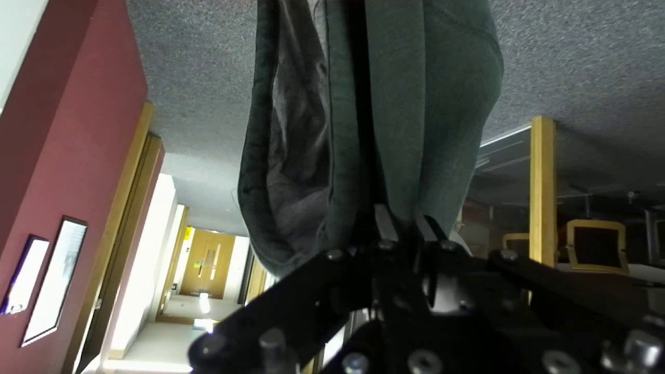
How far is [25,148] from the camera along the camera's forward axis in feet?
4.619

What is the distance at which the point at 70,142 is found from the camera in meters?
1.667

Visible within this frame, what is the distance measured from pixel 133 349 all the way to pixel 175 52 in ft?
17.127

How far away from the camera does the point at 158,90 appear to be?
286.7 cm

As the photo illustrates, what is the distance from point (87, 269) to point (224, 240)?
4.328m

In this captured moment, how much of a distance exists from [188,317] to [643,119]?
6675mm

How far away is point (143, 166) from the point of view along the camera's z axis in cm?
370.1

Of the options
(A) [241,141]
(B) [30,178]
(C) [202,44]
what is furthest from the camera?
(A) [241,141]

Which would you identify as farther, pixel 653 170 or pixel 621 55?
pixel 653 170

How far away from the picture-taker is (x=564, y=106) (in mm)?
2318

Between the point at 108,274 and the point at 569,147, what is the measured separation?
4256 mm

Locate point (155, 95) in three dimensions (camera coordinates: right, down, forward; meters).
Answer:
(-1.430, -0.755, 2.958)

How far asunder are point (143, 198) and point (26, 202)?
7.653 ft

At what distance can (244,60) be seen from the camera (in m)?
2.310

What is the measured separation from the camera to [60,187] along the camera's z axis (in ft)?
5.511

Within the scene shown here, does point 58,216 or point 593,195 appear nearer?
point 58,216

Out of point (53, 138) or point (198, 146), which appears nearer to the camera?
point (53, 138)

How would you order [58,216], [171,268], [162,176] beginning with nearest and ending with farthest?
[58,216] < [162,176] < [171,268]

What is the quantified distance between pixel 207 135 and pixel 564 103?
3.074m

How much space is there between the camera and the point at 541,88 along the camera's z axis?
85.47 inches

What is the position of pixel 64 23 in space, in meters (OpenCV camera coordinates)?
(-1.141, -0.709, 1.548)

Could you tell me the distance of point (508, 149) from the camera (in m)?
2.923

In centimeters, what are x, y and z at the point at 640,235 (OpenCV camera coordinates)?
(356.9, 55.2, 405.0)
